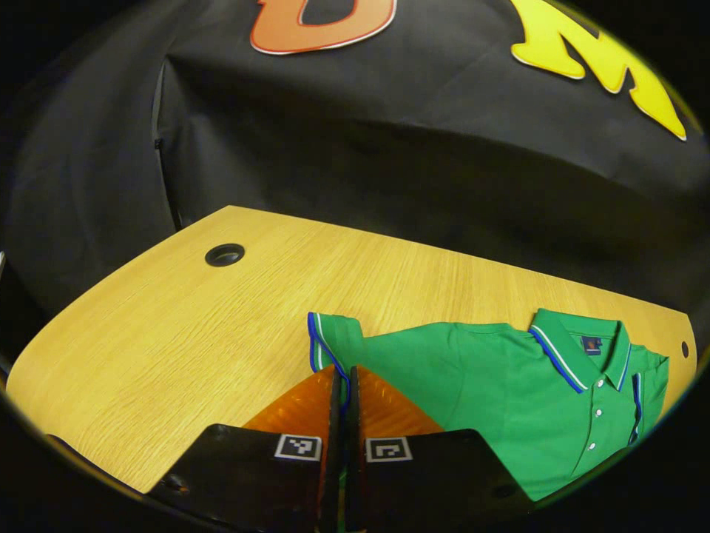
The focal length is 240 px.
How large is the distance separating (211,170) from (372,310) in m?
0.492

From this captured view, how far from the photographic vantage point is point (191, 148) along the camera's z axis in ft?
1.272

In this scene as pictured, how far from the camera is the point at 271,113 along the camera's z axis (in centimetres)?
31.7

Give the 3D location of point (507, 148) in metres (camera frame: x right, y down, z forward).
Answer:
(0.211, -0.186, 0.239)

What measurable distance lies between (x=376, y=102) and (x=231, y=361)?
1.286ft

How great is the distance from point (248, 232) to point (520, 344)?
376mm

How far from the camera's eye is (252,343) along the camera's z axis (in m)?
0.173

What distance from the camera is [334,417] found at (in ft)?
0.244

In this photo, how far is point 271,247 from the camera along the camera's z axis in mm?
297

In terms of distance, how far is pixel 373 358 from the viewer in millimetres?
165

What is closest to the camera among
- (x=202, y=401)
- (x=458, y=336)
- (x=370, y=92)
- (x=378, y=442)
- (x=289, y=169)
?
(x=378, y=442)

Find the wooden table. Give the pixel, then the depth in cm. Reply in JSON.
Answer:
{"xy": [177, 347], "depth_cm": 15.7}

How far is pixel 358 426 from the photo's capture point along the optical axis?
69 mm

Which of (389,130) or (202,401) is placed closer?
(202,401)

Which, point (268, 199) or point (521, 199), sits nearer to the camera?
point (521, 199)

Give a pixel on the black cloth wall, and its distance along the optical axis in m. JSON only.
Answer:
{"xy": [399, 163], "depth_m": 0.311}

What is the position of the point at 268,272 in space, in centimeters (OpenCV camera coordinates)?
(-9.6, 0.8, 25.2)

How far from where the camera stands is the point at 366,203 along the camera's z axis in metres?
0.366

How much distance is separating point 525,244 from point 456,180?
15.9 cm
